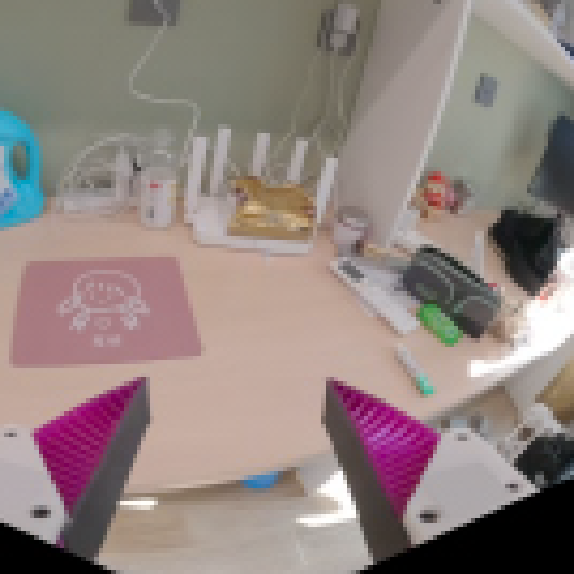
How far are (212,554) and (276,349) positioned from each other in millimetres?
811

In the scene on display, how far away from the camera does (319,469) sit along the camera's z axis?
1.045 m

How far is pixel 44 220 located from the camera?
593 millimetres

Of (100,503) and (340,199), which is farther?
(340,199)

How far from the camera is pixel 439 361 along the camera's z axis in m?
0.589

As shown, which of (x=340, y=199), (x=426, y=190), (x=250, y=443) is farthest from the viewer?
(x=426, y=190)

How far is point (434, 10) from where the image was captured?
503 millimetres

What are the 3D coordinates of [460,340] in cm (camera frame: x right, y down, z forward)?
(32.7, 10.6, 64.6)

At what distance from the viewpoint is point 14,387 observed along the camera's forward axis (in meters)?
0.351

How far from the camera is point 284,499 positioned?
1.079m

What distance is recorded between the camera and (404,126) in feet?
2.151

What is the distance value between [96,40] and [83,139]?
20.0 cm

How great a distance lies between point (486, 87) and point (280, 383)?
40.12 inches

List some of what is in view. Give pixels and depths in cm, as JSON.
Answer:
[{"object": "blue detergent bottle", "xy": [2, 164], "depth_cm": 46.9}, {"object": "pink mouse mat", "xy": [100, 310], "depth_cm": 48.5}, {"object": "wooden desk", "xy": [250, 349], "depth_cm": 51.5}]

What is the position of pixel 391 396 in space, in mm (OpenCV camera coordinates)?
(154, 159, 513)

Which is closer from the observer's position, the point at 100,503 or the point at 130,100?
the point at 100,503

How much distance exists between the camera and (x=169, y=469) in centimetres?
35.5

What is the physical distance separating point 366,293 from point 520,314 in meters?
0.327
